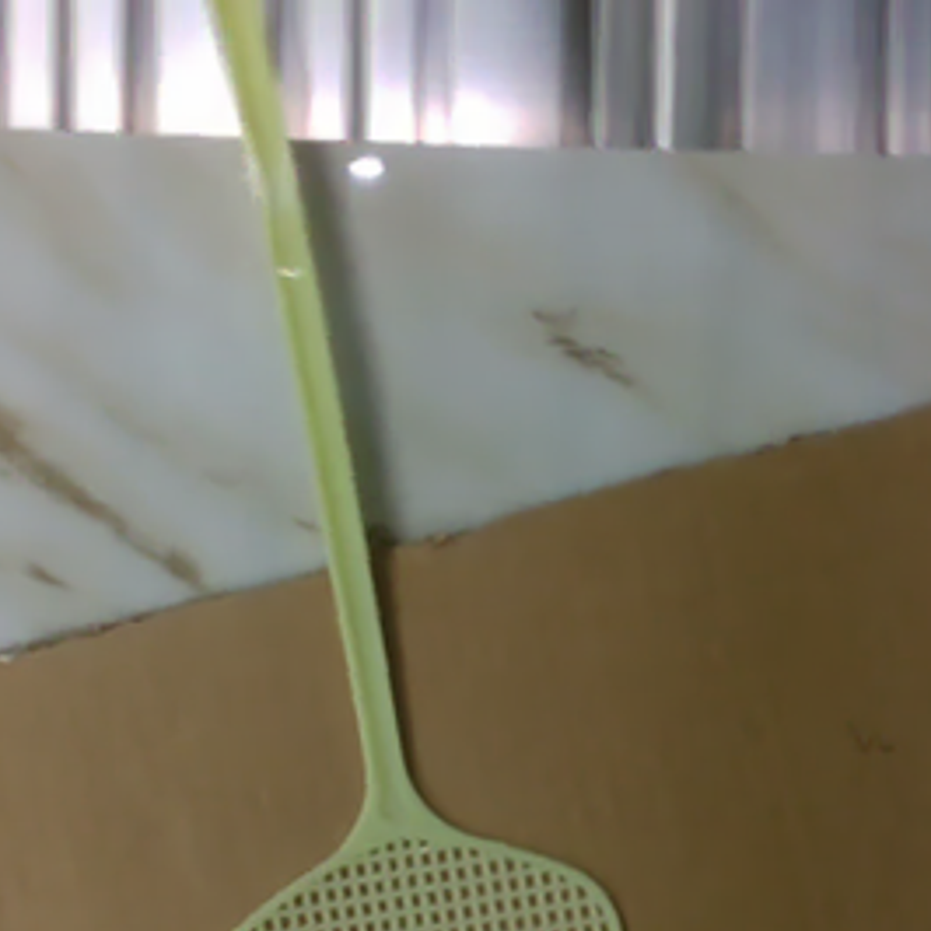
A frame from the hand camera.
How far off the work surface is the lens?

16.7 in

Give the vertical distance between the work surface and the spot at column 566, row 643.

0.0 in

